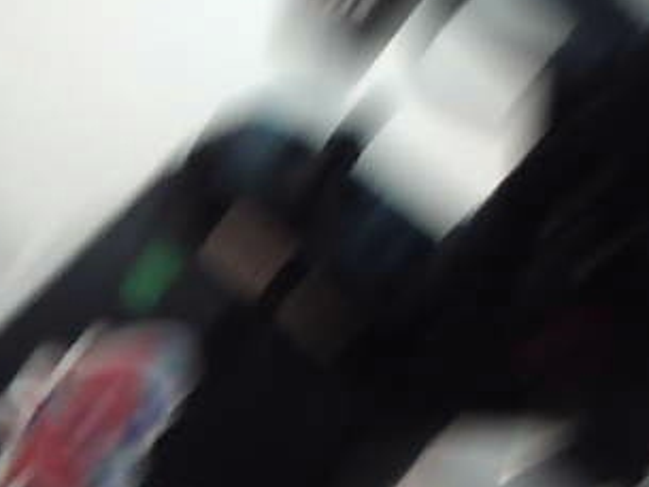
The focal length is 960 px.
1. Estimate how far from the lens the point at (598,73) is.
[A] 882 millimeters
[B] 432 millimeters
[C] 212 millimeters
[D] 1799 millimeters
[C]
2. How much distance separates the camera from the point at (279,337)?
[A] 656 millimeters
[B] 1097 millimeters
[C] 392 millimeters
[D] 235 millimeters
[D]
3. Please report the distance between the lens and the point at (371,422).
[A] 658 millimeters
[B] 396 millimeters
[C] 238 millimeters
[D] 143 millimeters
[C]
4. What's the depth to the point at (501,217)?
[A] 238 millimeters
[B] 84 millimeters
[C] 142 millimeters
[D] 400 millimeters
[A]
5. What is the depth value of the point at (115,43)?
[A] 552 millimeters
[B] 299 millimeters
[B]
6. Distance between the point at (371,422) and the point at (611,164) please
[A] 82 millimeters
[B] 257 millimeters
[C] 120 millimeters
[D] 176 millimeters
[A]
7. Please tell me the depth of the point at (254,39) as seen from the camera.
[A] 334 millimeters
[B] 725 millimeters
[A]
8. Find the distance between the point at (611,164) and the camera.
[A] 212 millimeters
[B] 463 millimeters
[C] 683 millimeters
[D] 313 millimeters
[A]
